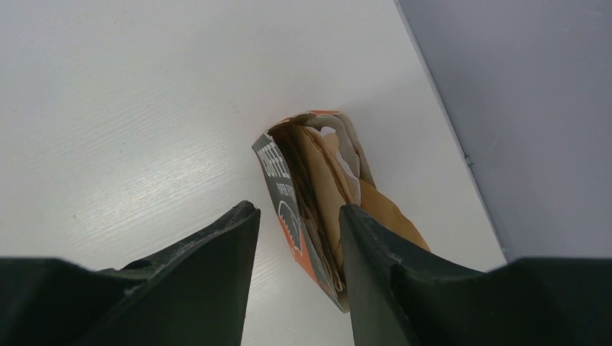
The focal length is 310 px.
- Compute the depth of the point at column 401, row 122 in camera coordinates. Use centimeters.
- About 35.6 cm.
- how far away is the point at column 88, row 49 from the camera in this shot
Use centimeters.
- About 29.9 cm.
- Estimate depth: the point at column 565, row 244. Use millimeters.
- About 338 mm.
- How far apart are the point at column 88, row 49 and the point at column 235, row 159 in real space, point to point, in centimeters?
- About 17.6 cm.
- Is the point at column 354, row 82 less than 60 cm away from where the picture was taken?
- Yes.
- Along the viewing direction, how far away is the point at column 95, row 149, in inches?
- About 11.9 in.
